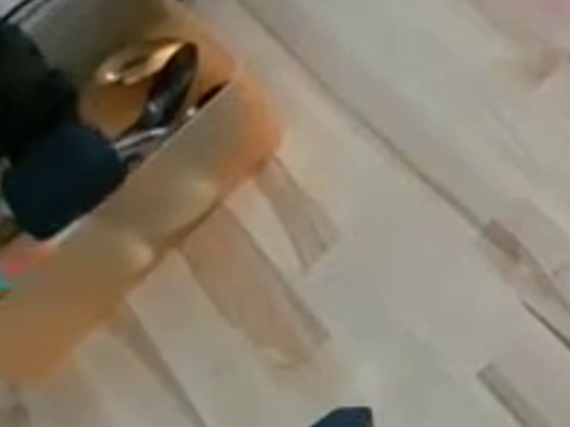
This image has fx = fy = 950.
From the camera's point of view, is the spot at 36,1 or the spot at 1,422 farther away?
the spot at 36,1
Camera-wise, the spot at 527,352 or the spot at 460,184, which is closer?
the spot at 527,352
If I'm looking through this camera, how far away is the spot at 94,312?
~630 millimetres
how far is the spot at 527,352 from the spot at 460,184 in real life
~117 millimetres
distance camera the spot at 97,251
~604 millimetres
